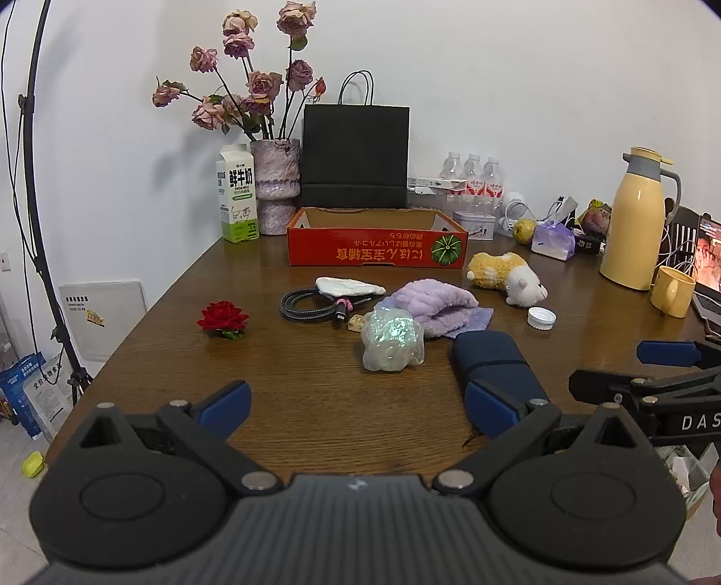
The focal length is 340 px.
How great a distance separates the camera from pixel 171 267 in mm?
944

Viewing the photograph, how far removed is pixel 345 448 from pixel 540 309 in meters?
0.34

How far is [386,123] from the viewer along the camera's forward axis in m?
0.73

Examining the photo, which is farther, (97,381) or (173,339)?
(173,339)

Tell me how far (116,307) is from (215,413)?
1181mm

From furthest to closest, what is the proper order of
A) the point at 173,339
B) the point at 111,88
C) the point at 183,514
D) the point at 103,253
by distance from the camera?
1. the point at 103,253
2. the point at 111,88
3. the point at 173,339
4. the point at 183,514

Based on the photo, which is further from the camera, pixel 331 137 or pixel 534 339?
pixel 331 137

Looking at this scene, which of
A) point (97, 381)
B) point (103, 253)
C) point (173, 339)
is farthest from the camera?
point (103, 253)

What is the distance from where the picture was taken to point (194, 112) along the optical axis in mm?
574

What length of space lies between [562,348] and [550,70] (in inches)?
37.66

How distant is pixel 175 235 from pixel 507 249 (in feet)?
3.09

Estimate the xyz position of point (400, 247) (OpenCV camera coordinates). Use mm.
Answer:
(76, -94, 601)

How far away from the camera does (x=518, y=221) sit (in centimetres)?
82.4

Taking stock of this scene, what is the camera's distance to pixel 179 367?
32.2 cm

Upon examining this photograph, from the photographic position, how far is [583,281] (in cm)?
59.9

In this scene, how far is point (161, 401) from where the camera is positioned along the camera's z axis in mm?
273

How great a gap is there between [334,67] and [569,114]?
2.509ft

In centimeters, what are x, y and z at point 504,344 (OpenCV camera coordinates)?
(15.3, 4.8, 32.8)

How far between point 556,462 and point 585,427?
0.075 ft

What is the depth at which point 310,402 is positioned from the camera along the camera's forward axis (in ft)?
0.96

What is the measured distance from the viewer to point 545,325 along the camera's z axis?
1.340 ft

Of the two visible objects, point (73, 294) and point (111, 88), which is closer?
point (111, 88)

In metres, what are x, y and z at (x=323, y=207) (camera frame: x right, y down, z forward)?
(-0.086, -0.224, 0.799)
